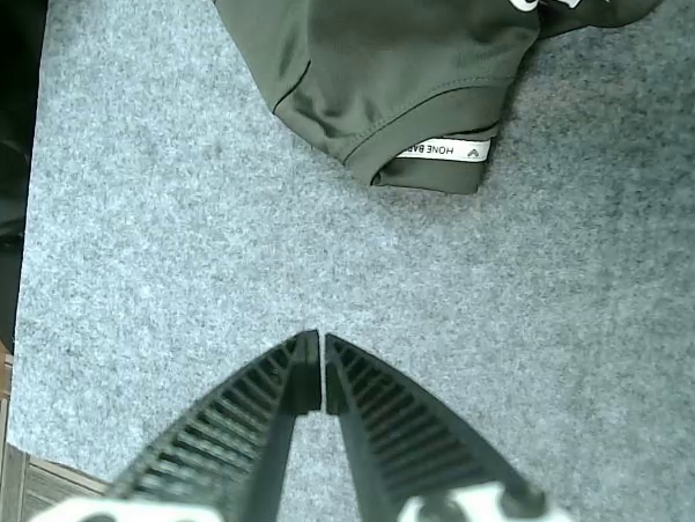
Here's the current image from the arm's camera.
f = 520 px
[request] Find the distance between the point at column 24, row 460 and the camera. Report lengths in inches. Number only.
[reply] 51.9
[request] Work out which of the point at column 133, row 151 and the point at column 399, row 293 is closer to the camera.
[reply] point at column 399, row 293
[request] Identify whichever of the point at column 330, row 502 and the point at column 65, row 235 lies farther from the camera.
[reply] point at column 65, row 235
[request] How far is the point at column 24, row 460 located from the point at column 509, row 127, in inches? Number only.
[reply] 58.8
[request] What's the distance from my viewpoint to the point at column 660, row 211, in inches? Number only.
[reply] 9.6
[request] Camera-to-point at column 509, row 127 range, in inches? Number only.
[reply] 10.4
